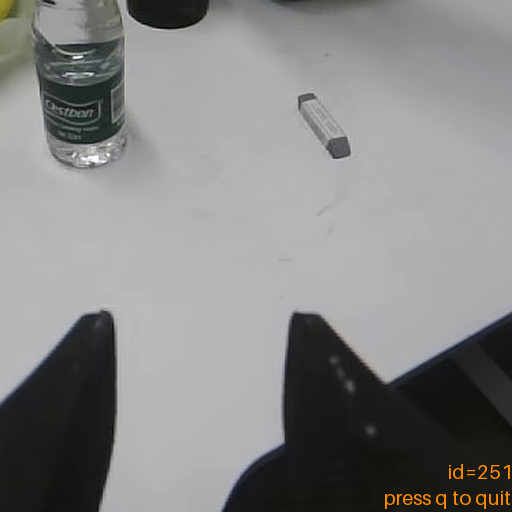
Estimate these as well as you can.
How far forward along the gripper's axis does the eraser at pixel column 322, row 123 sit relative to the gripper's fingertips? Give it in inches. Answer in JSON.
{"result_in": 15.7}
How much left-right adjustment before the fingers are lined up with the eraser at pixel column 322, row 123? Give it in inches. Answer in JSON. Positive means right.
{"right_in": 4.0}
